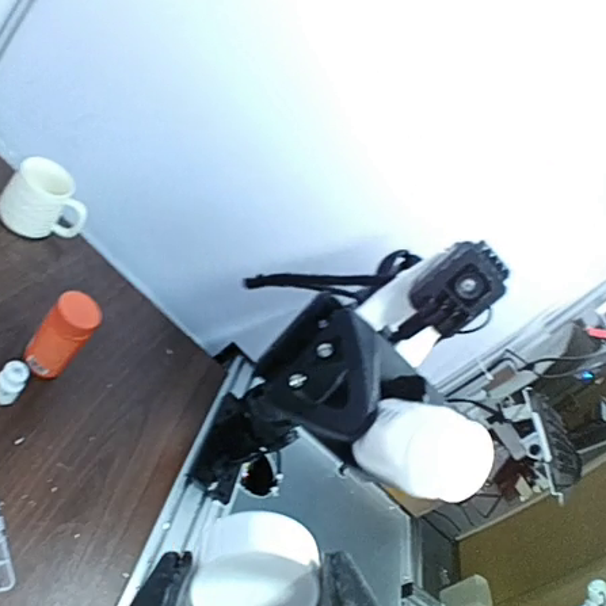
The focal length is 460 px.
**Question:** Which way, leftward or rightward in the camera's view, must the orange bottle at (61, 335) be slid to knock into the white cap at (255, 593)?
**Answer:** rightward

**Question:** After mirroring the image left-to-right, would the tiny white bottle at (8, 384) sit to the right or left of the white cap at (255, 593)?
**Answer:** right

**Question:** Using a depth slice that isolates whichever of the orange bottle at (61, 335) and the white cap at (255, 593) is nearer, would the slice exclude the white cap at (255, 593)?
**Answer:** no

